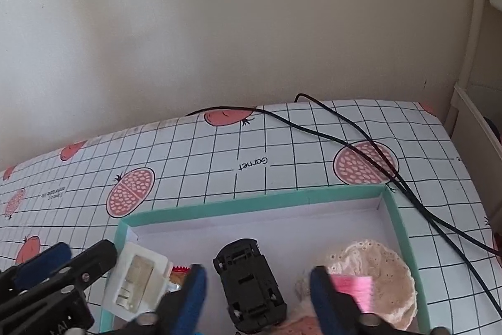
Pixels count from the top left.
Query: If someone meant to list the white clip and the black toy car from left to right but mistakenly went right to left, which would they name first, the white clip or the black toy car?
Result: the black toy car
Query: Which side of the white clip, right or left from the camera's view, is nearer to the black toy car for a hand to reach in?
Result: right
